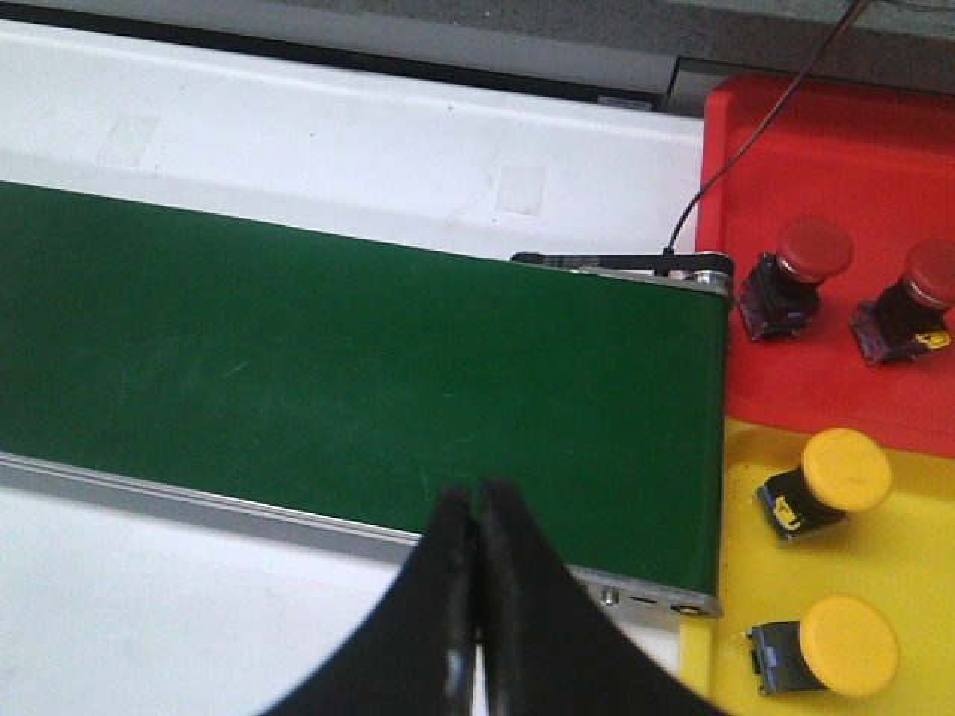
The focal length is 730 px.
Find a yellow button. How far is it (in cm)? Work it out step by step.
Location: (846, 640)
Endpoints: (817, 678), (881, 613)
Apparent size = sqrt((881 - 817)^2 + (678 - 613)^2) = 91 px
True size: about 3.7 cm
Depth = focal length * true size / apparent size = 730 * 3.7 / 91 = 29.7 cm
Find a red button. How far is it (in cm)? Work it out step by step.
Location: (813, 249)
Endpoints: (778, 249), (851, 249)
Apparent size = 851 - 778 = 73 px
True size: about 3.5 cm
Depth = focal length * true size / apparent size = 730 * 3.5 / 73 = 35.0 cm
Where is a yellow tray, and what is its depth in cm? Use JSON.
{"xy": [890, 558], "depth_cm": 37.3}
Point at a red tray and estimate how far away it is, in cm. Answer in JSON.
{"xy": [860, 157], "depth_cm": 49.8}
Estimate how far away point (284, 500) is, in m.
0.321
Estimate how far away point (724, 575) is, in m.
0.370
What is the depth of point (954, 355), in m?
0.424
